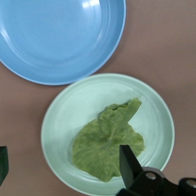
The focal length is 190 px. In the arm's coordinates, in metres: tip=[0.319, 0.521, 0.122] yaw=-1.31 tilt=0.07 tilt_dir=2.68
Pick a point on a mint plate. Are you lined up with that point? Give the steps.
Mint plate: pixel (61, 128)
Where the gripper would land: (72, 109)
Error right in the picture ≈ -0.016 m
Error up in the picture ≈ -0.028 m
Picture right, in the arm's axes = (cos(yaw), sin(yaw)) = (cos(-1.31), sin(-1.31)) = (0.258, -0.966)
Picture up, in the arm's axes = (-sin(yaw), cos(yaw)) = (0.966, 0.258)
Move = error right · picture right + error up · picture up = -0.016 · (0.258, -0.966) + (-0.028) · (0.966, 0.258) = (-0.031, 0.008) m
Goal = tip + move = (0.319, 0.521) + (-0.031, 0.008) = (0.288, 0.529) m
Distance to move = √((-0.031)² + 0.008²) = 0.032 m
Lined up (within 0.02 m)? 0.032 ≥ 0.02, so no
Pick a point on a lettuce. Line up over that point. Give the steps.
Lettuce: pixel (108, 144)
Where the gripper would land: (72, 109)
Error right in the picture ≈ 0.051 m
Error up in the picture ≈ -0.051 m
Picture right, in the arm's axes = (cos(yaw), sin(yaw)) = (cos(-1.31), sin(-1.31)) = (0.258, -0.966)
Picture up, in the arm's axes = (-sin(yaw), cos(yaw)) = (0.966, 0.258)
Move = error right · picture right + error up · picture up = 0.051 · (0.258, -0.966) + (-0.051) · (0.966, 0.258) = (-0.036, -0.062) m
Goal = tip + move = (0.319, 0.521) + (-0.036, -0.062) = (0.283, 0.459) m
Distance to move = √((-0.036)² + (-0.062)²) = 0.072 m
Lined up already (within 0.02 m)? 0.072 ≥ 0.02, so no
